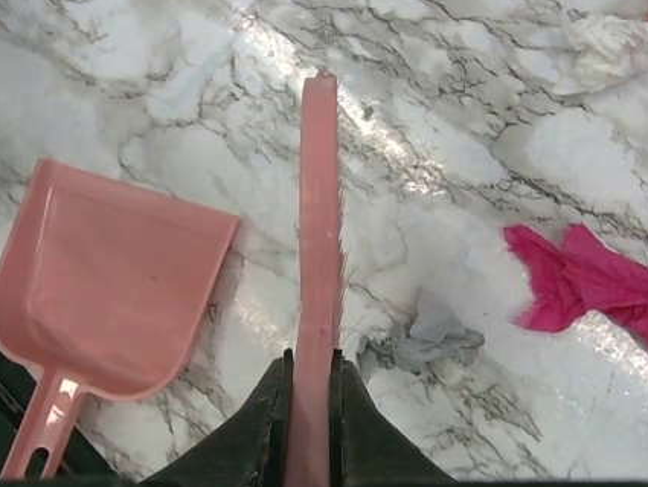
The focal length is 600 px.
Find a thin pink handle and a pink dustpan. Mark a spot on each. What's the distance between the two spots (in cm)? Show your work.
Thin pink handle: at (57, 399), depth ≈ 35.9 cm
Pink dustpan: at (109, 269), depth ≈ 38.2 cm
Offset in the image plane ≈ 8.2 cm
Depth offset = 38.2 − 35.9 = 2.3 cm
Total distance = √(offset in the image plane² + depth offset²) = √(8.2² + 2.3²) = 8.5 cm
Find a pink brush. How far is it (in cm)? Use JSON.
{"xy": [328, 303], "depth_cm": 16.1}
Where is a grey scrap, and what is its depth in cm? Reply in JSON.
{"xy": [436, 335], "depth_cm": 32.7}
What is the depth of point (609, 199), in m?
0.320
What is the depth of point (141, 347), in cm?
37.7
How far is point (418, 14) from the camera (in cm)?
34.0
